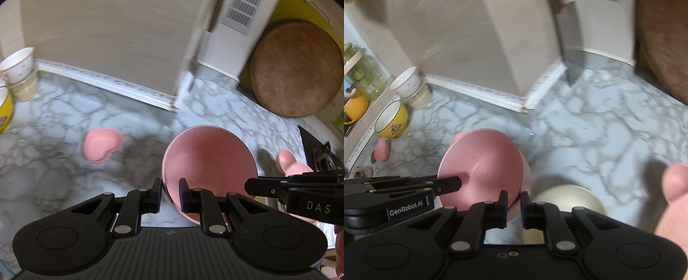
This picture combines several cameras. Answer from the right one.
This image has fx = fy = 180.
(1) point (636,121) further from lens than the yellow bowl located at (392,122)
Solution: No.
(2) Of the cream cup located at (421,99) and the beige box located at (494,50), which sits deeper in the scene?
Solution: The cream cup.
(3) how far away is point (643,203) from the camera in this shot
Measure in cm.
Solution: 21.6 centimetres.
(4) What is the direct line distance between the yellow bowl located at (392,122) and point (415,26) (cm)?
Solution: 27.1 centimetres.
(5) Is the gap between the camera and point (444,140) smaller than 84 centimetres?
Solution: Yes.
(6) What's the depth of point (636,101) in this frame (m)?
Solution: 0.324 metres.
